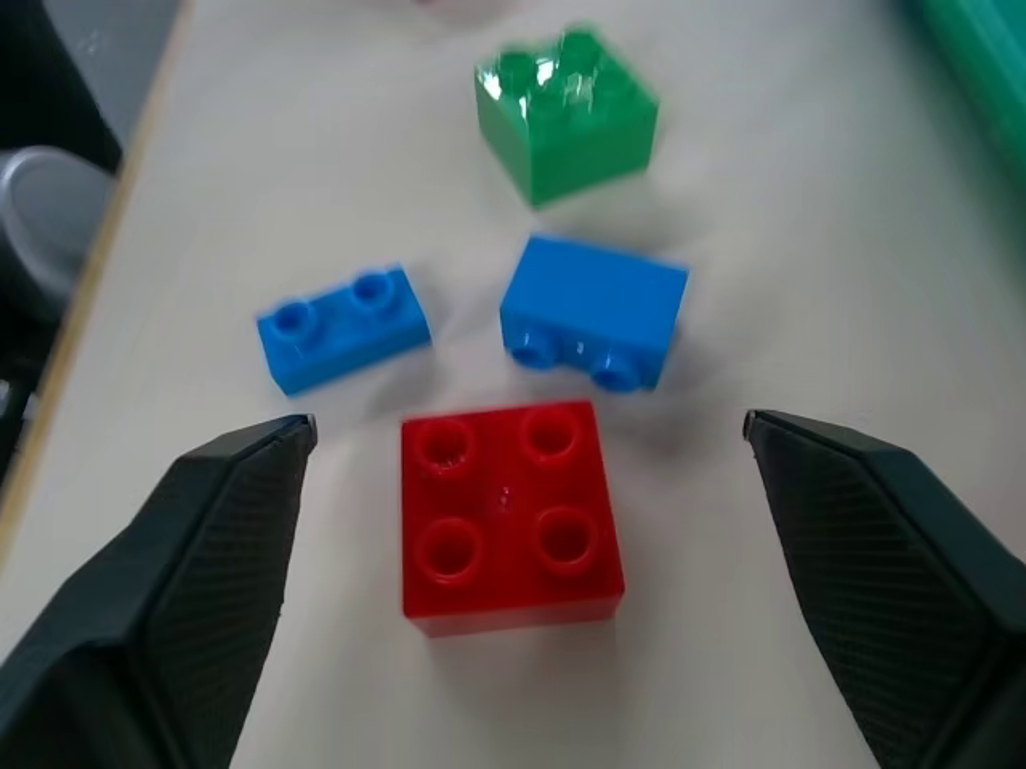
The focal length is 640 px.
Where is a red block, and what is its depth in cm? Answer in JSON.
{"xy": [510, 516], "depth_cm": 9.4}
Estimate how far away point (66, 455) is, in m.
0.13
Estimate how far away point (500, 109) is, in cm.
14.6
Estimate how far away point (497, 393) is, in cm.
12.6
